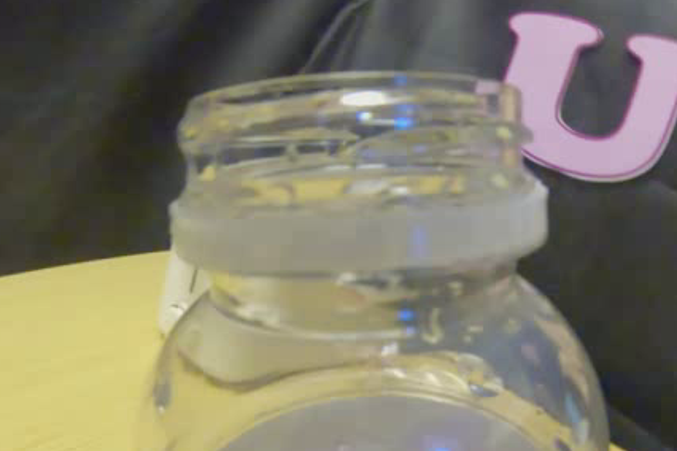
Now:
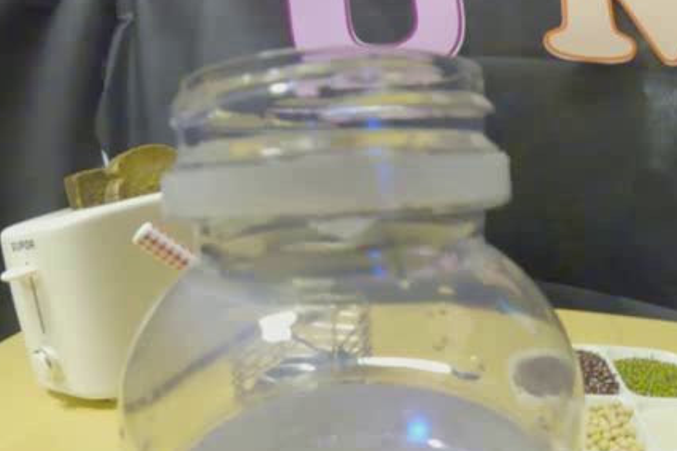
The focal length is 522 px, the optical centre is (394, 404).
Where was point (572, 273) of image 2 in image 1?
[638, 408]
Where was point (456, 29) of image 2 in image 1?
[654, 149]
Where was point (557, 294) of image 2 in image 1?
[614, 416]
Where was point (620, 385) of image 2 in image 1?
out of view
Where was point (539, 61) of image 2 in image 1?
out of view
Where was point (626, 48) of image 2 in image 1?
out of view
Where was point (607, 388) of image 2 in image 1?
out of view
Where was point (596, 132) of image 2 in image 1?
out of view
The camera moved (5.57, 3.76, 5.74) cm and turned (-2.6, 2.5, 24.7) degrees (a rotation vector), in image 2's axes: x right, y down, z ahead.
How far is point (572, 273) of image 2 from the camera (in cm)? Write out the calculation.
Same point in image 1: (638, 408)
Lens distortion: too large to triangulate
Depth by eye ≈ 64.9 cm
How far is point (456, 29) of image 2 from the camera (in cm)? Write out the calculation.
Same point in image 1: (654, 149)
Lens distortion: too large to triangulate
Depth by eye ≈ 51.4 cm
